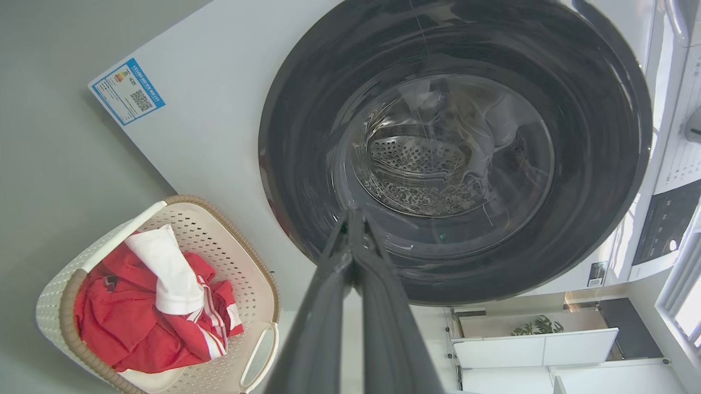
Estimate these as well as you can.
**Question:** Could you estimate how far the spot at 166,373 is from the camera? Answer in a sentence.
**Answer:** The distance from the camera to the spot at 166,373 is 0.42 m.

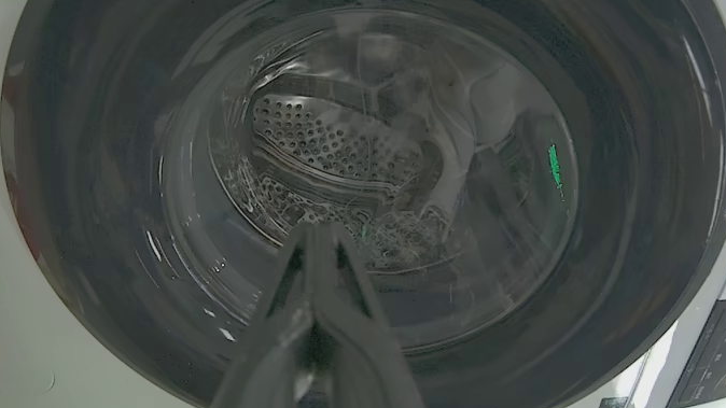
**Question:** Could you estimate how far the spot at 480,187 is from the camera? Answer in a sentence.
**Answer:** The distance from the camera to the spot at 480,187 is 0.41 m.

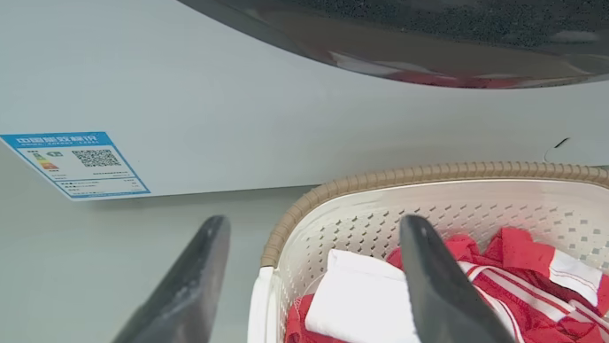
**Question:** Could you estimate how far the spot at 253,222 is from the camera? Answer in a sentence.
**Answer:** The distance from the camera to the spot at 253,222 is 0.43 m.

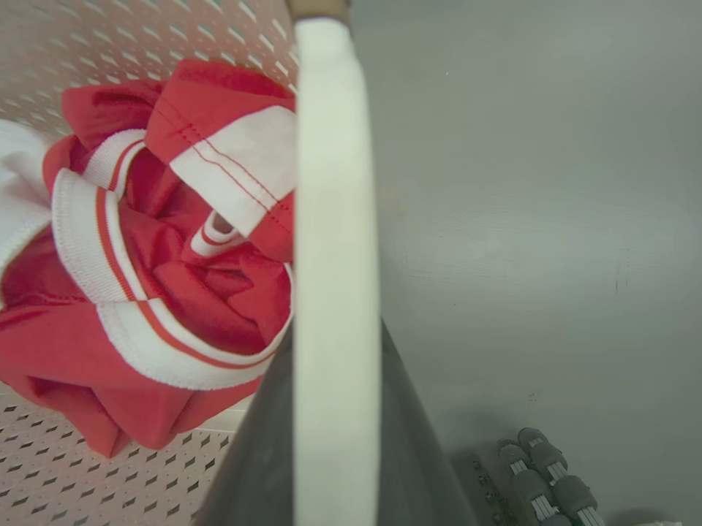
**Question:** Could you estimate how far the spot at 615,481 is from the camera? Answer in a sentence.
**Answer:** The distance from the camera to the spot at 615,481 is 0.29 m.

